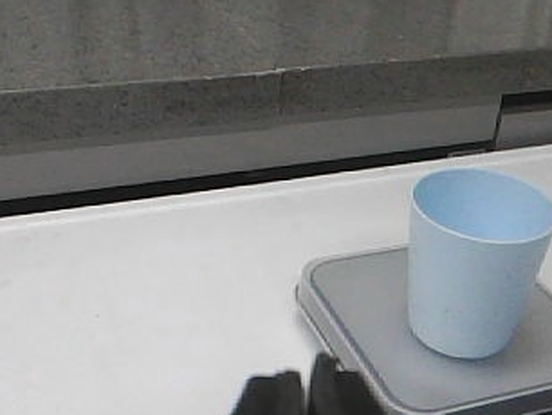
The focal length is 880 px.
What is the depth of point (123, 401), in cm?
47.9
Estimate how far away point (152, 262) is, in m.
0.595
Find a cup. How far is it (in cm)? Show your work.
Location: (484, 222)
Opposite edges: (435, 348), (497, 171)
Size in pixels = √((497 - 435)² + (348 - 171)²) = 188 px
Physical size ≈ 10.2 cm
Distance from the camera = focal length · physical size / size in pixels = 880 · 10.2 / 188 = 47.7 cm
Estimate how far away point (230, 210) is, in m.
0.661
